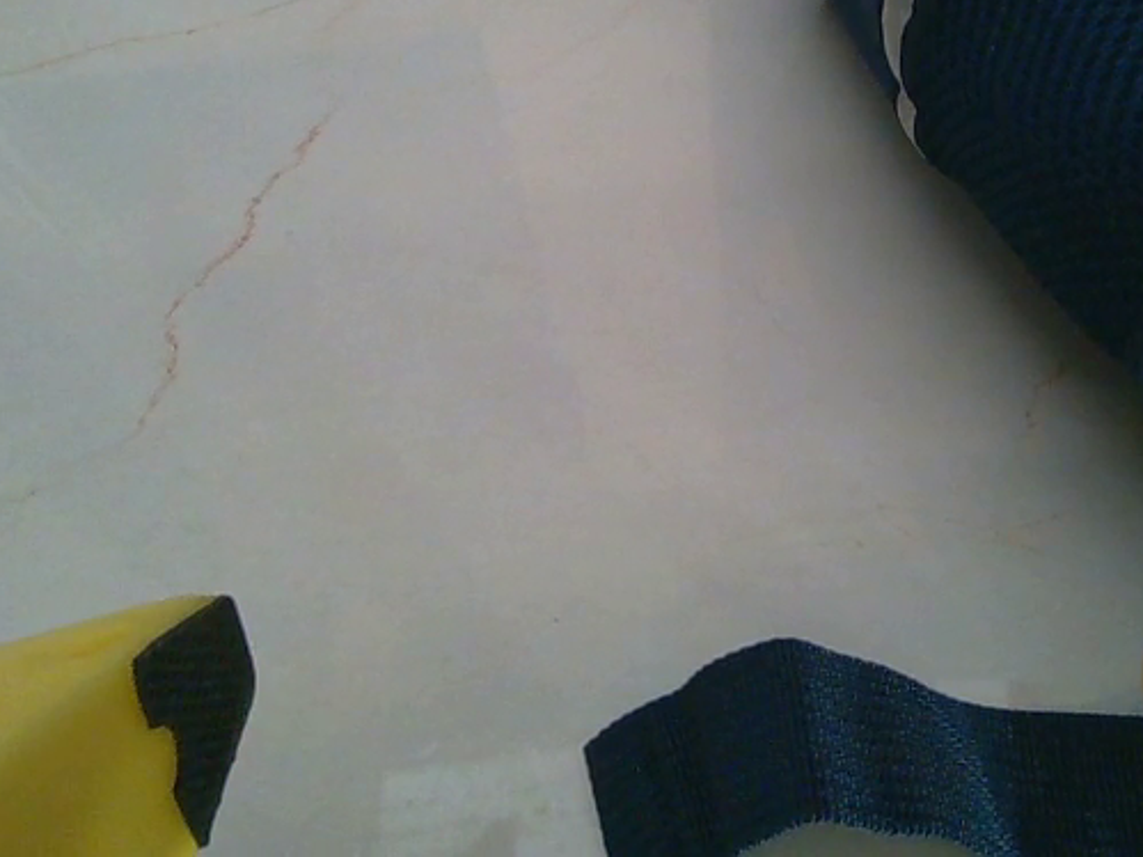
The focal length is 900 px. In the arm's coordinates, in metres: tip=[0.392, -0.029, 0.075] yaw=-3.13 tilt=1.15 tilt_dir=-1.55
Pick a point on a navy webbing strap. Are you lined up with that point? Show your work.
Navy webbing strap: at (786, 736)
Spot straight below the gripper: (706, 745)
Error right in the picture ≈ 0.011 m
Error up in the picture ≈ -0.001 m
Picture right, in the arm's axes = (cos(yaw), sin(yaw)) = (cos(-3.13), sin(-3.13)) = (-1.000, -0.012)
Picture up, in the arm's axes = (-sin(yaw), cos(yaw)) = (0.012, -1.000)
Move = error right × picture right + error up × picture up = 0.011 × (-1.000, -0.012) + (-0.001) × (0.012, -1.000) = (-0.011, 0.001) m
Target = tip + move = (0.392, -0.029) + (-0.011, 0.001) = (0.381, -0.028) m
Distance to move = √((-0.011)² + 0.001²) = 0.011 m
Lined up (within 0.02 m)? 0.011 < 0.02, so yes
